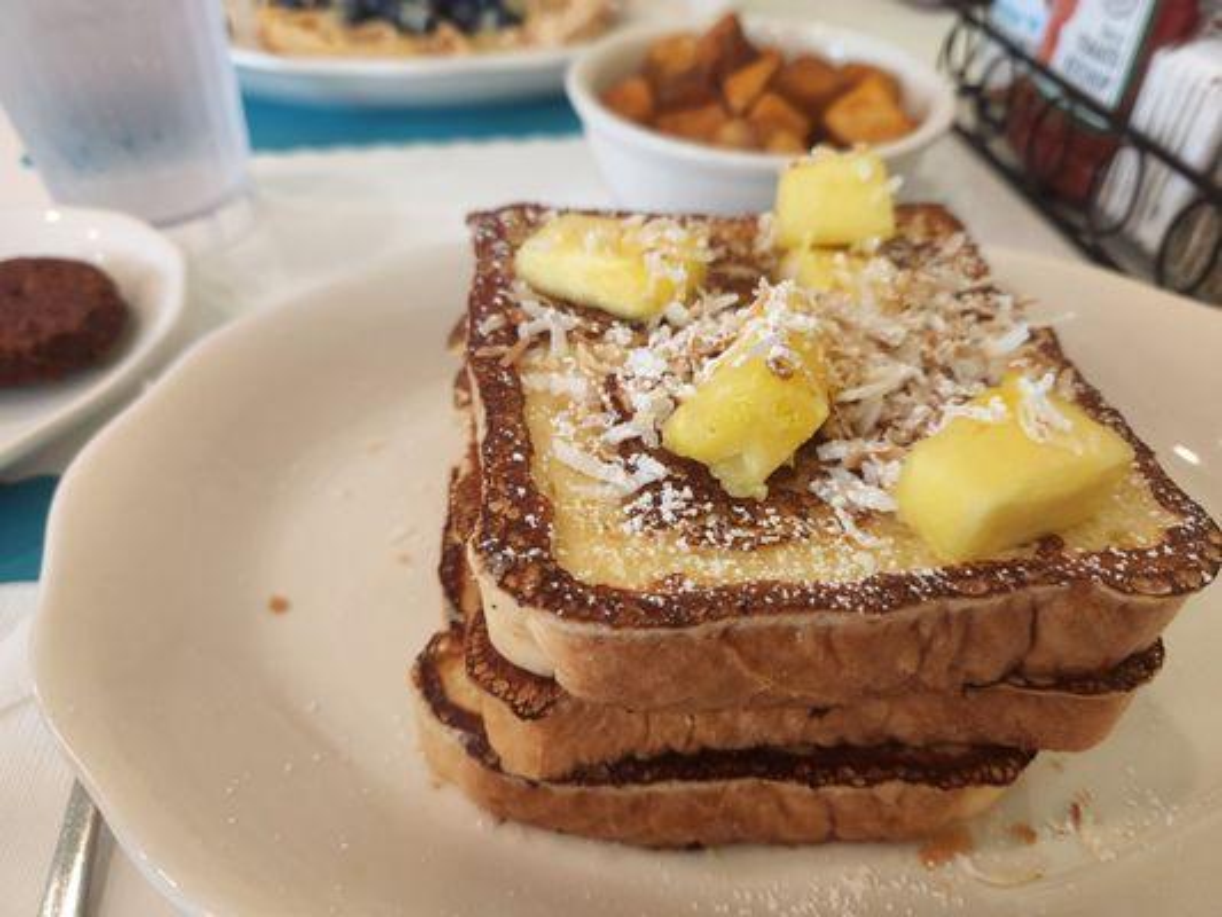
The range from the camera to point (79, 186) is 42.1 cm.
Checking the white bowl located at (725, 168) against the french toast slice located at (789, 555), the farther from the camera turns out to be the white bowl.
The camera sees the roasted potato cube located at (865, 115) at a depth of 41.6 cm.
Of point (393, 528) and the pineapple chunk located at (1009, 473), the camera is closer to the pineapple chunk located at (1009, 473).
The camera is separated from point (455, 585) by 28.4 cm.
